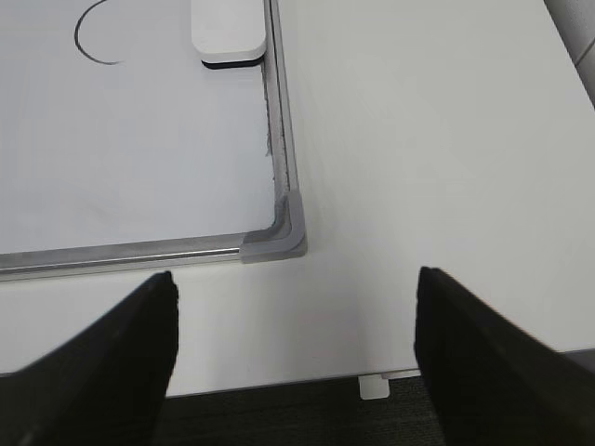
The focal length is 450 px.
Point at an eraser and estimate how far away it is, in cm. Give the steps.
Position in the image: (229, 28)
Edges: (191, 34), (265, 34)
Span in pixels = 265 - 191 = 74 px
Actual span ≈ 6.0 cm
Depth = focal length · actual span / span in pixels = 450 · 6.0 / 74 = 36.5 cm
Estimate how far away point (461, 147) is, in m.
0.361
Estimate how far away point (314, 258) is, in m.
0.322
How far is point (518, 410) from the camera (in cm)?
7.1
